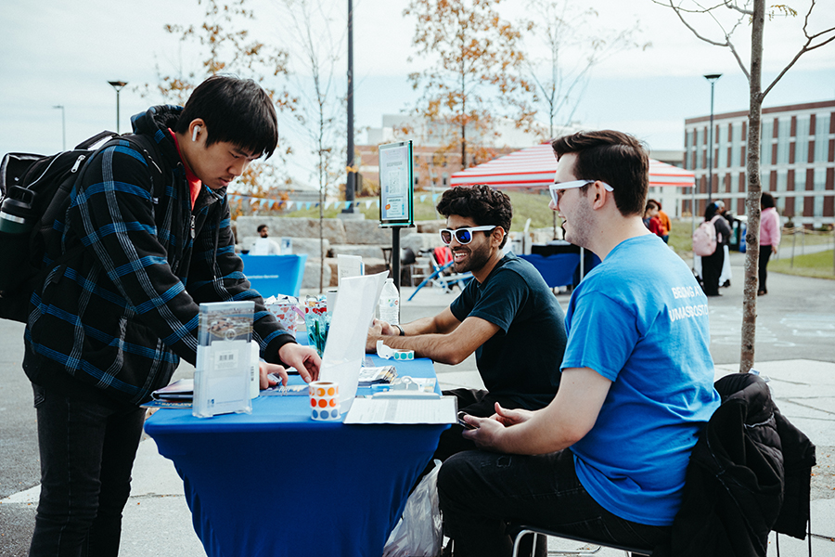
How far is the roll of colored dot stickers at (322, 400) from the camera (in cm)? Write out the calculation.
Opposite edges: (324, 381), (324, 420)
Physical span ≈ 10.5 cm
Apparent span = 420 - 381 = 39 px
Focal length ≈ 670 px
Depth = focal length · physical span / apparent span = 670 · 10.5 / 39 = 180.4 cm
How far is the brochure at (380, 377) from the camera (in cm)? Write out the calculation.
Opposite edges: (358, 377), (396, 374)
Physical span ≈ 13.8 cm
Apparent span = √((396 - 358)² + (377 - 374)²) = 38 px
Depth = focal length · physical span / apparent span = 670 · 13.8 / 38 = 243.3 cm
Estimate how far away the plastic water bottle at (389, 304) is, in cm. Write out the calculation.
Opposite edges: (391, 278), (389, 324)
Physical span ≈ 23.0 cm
Apparent span = √((391 - 389)² + (324 - 278)²) = 46 px
Depth = focal length · physical span / apparent span = 670 · 23.0 / 46 = 335.0 cm
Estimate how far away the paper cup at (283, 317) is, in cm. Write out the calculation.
Opposite edges: (268, 304), (295, 335)
Physical span ≈ 18.7 cm
Apparent span = √((295 - 268)² + (335 - 304)²) = 41 px
Depth = focal length · physical span / apparent span = 670 · 18.7 / 41 = 305.6 cm
